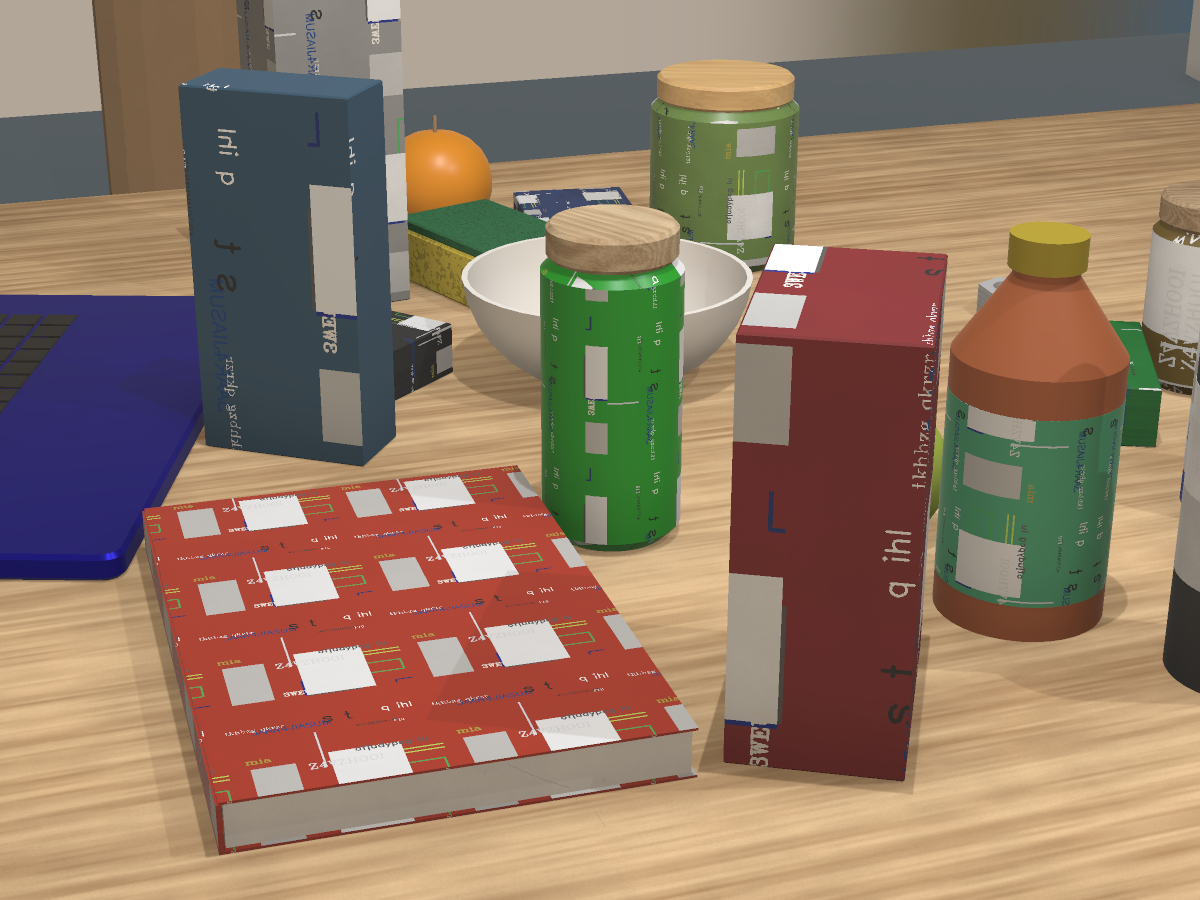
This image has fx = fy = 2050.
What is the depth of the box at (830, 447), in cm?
72.4
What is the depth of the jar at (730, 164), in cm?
122.2
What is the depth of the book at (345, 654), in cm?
76.5
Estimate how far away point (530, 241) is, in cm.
111.4
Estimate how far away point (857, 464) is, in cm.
66.6
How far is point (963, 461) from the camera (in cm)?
79.1
